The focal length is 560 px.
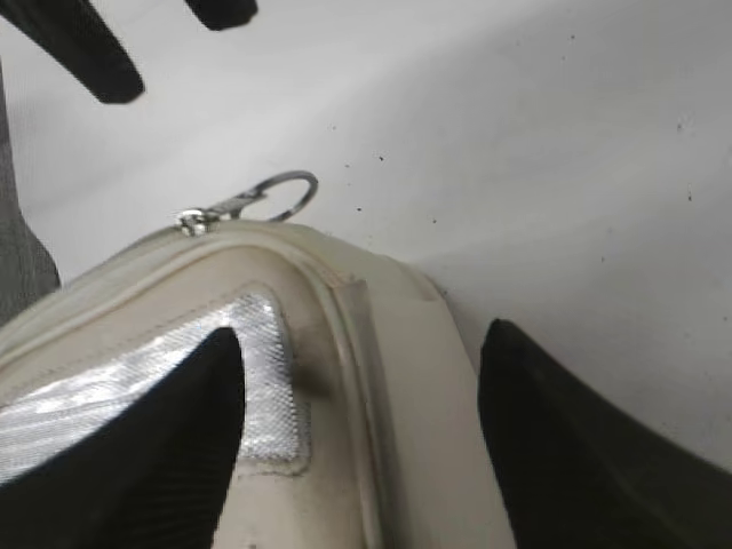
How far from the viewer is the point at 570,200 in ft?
0.83

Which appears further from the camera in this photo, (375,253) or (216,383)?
(375,253)

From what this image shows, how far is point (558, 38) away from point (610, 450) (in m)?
0.24

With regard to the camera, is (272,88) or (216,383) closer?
(216,383)

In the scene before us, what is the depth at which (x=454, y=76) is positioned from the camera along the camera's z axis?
0.28 meters

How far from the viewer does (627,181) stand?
0.25 meters

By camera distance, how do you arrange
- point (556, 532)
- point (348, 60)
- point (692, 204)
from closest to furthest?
point (556, 532), point (692, 204), point (348, 60)

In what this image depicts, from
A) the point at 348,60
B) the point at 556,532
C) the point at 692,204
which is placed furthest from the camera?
the point at 348,60

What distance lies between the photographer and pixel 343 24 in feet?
1.01

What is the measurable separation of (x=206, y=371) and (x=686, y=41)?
0.25 metres

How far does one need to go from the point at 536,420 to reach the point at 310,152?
23.9cm

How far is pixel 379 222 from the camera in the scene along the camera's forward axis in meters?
0.29

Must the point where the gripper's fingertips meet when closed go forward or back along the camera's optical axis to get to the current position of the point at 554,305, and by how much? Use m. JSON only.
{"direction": "forward", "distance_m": 0.129}

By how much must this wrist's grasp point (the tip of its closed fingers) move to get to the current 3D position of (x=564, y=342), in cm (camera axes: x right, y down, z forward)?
(8.7, 1.3, 12.5)

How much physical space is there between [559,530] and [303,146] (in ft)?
0.84

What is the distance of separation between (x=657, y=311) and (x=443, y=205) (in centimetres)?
10.4

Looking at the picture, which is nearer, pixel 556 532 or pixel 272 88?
pixel 556 532

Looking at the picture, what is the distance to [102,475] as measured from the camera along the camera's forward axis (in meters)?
0.07

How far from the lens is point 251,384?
0.14 metres

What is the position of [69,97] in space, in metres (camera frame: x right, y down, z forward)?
(-0.200, -0.104, 0.378)

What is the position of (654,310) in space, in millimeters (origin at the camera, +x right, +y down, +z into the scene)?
(119, 24, 235)

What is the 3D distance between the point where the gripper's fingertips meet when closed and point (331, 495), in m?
0.03

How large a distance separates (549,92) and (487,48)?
3.8 centimetres

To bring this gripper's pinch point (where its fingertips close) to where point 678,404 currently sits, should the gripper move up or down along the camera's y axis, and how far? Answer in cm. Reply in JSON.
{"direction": "down", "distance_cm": 3.5}

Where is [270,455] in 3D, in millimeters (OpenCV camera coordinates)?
(-24, 49, 137)

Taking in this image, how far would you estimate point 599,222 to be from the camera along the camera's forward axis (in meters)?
0.25

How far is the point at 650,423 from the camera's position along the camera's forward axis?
229 millimetres
